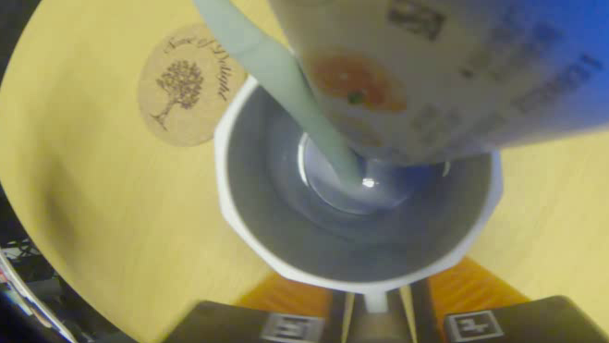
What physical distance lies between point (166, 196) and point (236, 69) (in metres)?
0.13

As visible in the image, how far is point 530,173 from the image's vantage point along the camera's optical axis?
164 millimetres

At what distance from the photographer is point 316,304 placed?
84 mm

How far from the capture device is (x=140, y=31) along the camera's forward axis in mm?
217

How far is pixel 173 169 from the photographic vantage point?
0.722 feet

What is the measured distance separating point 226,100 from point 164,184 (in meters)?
0.09

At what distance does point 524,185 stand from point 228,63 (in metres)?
0.24

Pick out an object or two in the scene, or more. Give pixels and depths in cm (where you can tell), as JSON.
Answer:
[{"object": "coaster", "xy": [186, 83], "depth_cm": 21.0}, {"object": "cup", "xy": [354, 220]}, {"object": "toothbrush", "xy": [221, 8]}]

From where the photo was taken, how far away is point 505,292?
0.07 metres

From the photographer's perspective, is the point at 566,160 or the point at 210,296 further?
the point at 210,296

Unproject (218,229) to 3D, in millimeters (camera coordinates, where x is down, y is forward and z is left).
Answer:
(51, 217, 67)

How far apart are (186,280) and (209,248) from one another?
5.4 centimetres

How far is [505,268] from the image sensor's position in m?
0.17

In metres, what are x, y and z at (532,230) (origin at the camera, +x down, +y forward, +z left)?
(0.059, 0.167, -0.160)

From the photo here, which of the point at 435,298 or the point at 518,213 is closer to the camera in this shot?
the point at 435,298

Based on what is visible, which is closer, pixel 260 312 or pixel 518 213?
pixel 260 312

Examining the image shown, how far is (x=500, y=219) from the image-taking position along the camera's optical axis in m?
0.17

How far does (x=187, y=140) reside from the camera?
215 mm
